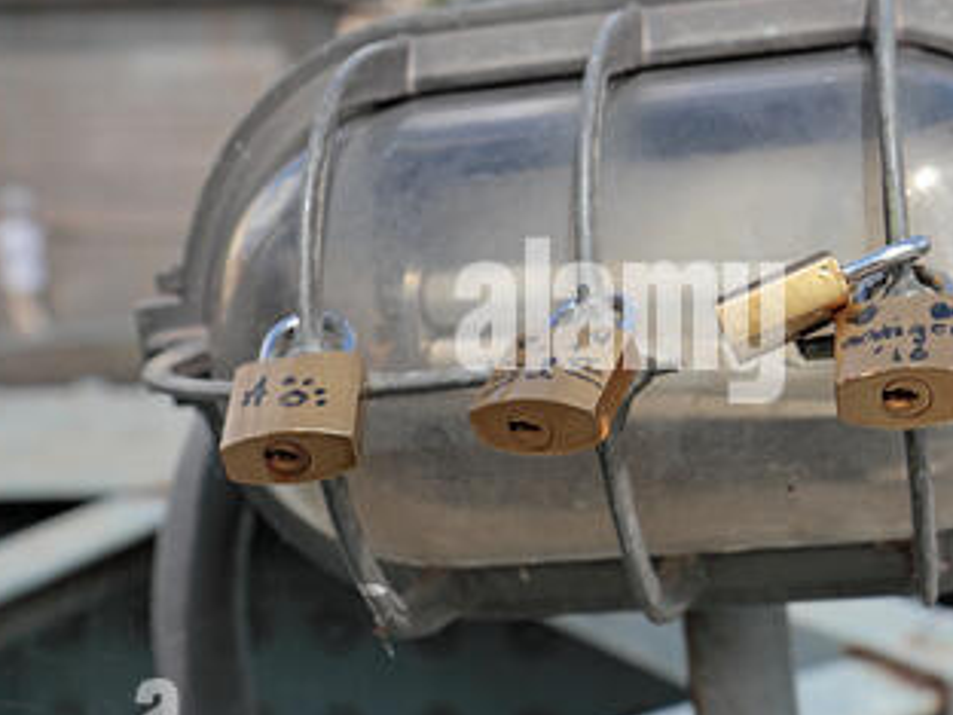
Q1. I'm curious how long the brass padlock at pixel (804, 297) is. Use centimetres. No need to be exact.
A1. 5

